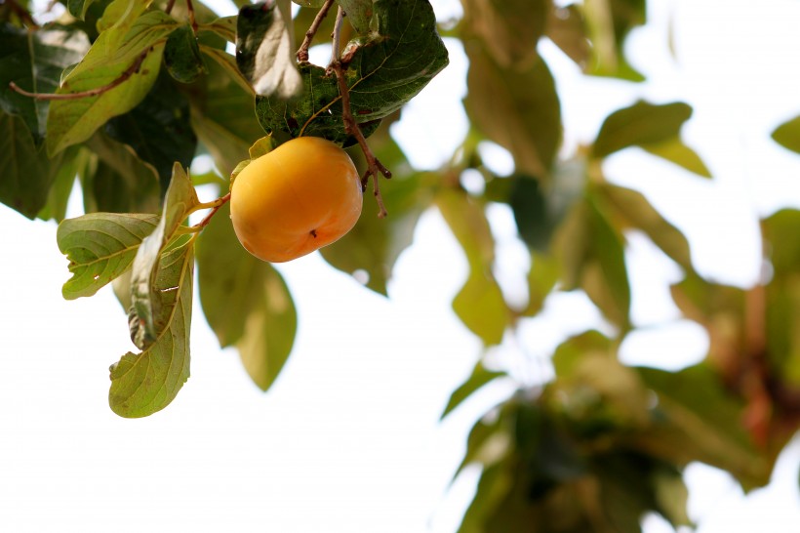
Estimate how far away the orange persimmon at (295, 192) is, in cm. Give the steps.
Opposite edges: (229, 200), (362, 200)
Actual size: about 6.8 cm
Size in the image = 362 - 229 = 133 px
Focal length: about 3710 px
Distance from the camera = focal length * actual size / size in the image = 3710 * 6.8 / 133 = 189.7 cm
